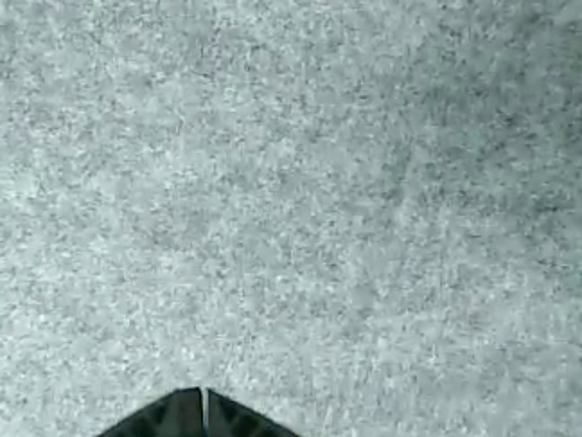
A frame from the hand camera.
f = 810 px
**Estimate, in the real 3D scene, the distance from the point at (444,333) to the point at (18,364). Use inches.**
5.1 in

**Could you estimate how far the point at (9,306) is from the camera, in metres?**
0.244 m

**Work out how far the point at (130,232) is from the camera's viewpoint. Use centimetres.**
24.0 cm

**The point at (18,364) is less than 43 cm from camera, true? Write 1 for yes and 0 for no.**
1

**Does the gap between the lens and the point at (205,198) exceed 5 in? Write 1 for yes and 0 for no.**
1

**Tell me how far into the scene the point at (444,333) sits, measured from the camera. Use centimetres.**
24.0 cm

